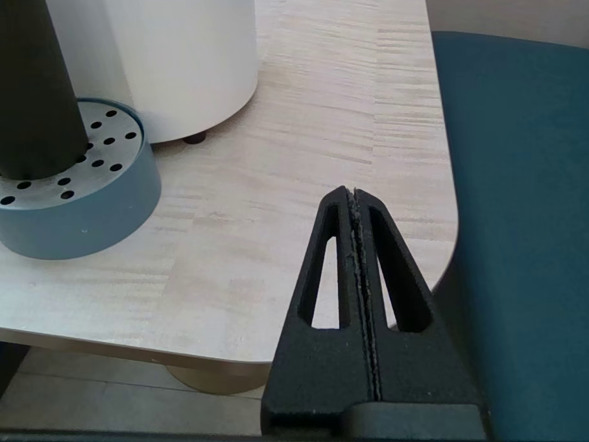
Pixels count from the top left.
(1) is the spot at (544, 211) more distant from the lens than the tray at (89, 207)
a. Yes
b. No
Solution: a
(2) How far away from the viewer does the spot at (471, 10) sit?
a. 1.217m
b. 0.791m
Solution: a
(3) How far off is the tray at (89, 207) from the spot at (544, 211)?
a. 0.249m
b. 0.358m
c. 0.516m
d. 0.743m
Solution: d
